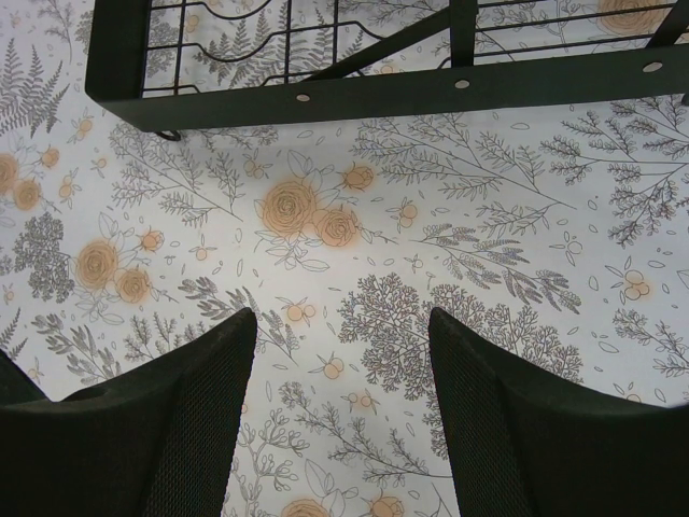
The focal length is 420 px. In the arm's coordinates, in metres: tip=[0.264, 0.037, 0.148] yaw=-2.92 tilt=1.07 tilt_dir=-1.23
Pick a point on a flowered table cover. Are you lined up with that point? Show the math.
Flowered table cover: pixel (532, 221)
Spot straight below the gripper: (390, 329)
Offset right in the image ≈ 0.093 m
Offset up in the image ≈ 0.067 m
Image right, in the arm's axes = (cos(yaw), sin(yaw)) = (cos(-2.92), sin(-2.92)) = (-0.976, -0.220)
Image up, in the arm's axes = (-sin(yaw), cos(yaw)) = (0.220, -0.976)
Move = offset right * image right + offset up * image up = 0.093 * (-0.976, -0.220) + 0.067 * (0.220, -0.976) = (-0.076, -0.086) m
New position = tip + move = (0.264, 0.037) + (-0.076, -0.086) = (0.188, -0.049) m
Distance to move = sqrt((-0.076)^2 + (-0.086)^2) = 0.115 m
Lined up (within 0.02 m)? 0.115 >= 0.02, so no
